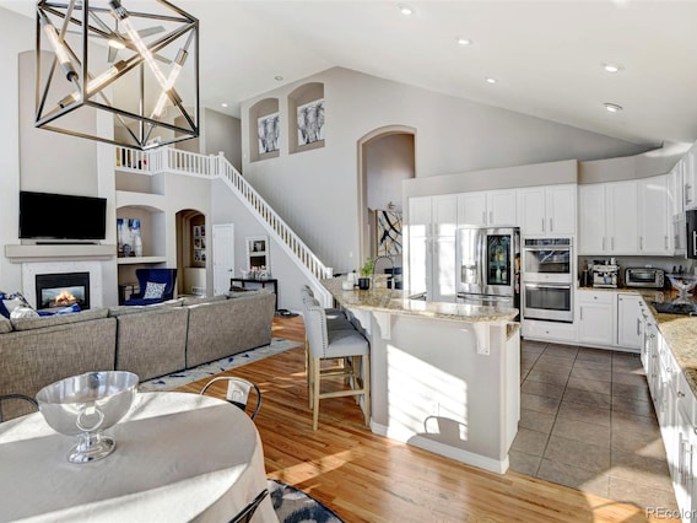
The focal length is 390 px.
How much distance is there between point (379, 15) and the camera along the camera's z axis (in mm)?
3986

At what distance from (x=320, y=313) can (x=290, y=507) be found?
129 centimetres

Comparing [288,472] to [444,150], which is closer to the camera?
[288,472]

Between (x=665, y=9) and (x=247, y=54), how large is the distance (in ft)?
26.2

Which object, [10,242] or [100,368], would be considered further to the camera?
[10,242]

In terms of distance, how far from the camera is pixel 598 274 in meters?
5.56

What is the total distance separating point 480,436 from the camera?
8.52ft

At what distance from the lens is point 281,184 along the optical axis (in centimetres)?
990

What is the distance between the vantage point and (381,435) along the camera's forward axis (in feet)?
9.89

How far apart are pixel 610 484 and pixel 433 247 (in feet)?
14.5

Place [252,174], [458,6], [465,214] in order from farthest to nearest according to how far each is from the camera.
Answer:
[252,174]
[465,214]
[458,6]

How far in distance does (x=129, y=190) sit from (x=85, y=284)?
2.43m

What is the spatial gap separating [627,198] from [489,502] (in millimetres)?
4818

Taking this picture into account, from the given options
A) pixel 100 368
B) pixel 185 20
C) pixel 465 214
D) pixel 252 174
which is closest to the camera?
pixel 185 20

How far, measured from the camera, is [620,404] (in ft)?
11.7

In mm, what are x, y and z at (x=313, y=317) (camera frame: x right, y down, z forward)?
(-281, 442, 3055)

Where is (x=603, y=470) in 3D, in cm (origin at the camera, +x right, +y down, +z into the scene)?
(163, 134, 256)

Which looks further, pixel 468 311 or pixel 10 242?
pixel 10 242

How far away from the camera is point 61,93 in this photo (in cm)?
726

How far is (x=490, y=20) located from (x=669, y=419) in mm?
3016

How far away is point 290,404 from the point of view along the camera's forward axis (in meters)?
3.60

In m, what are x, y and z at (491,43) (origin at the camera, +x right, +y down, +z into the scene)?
(1.26, -1.93, 3.48)

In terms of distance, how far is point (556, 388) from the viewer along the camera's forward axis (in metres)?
3.97
